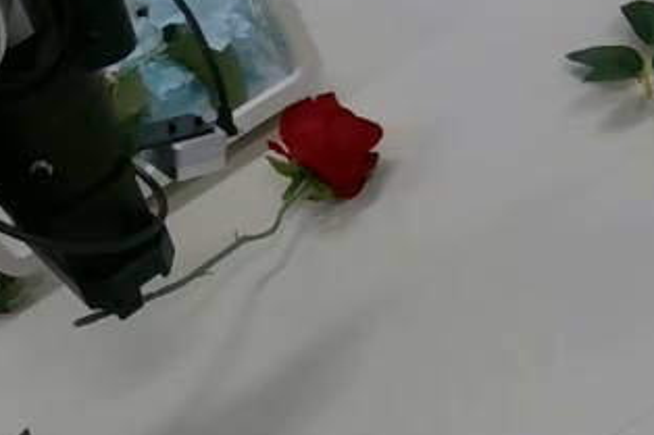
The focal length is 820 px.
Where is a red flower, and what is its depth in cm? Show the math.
Pixel: (328, 140)
Edge pixels: (289, 109), (371, 172)
Size in the image = √((371 - 289)² + (172 - 109)²) = 103 px
Physical size ≈ 8.5 cm
Depth = focal length × physical size / size in the image = 820 × 8.5 / 103 = 67.7 cm
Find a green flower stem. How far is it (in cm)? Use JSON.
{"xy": [300, 188], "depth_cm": 68.9}
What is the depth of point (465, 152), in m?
0.643
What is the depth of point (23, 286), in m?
0.829
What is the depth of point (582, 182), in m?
0.566
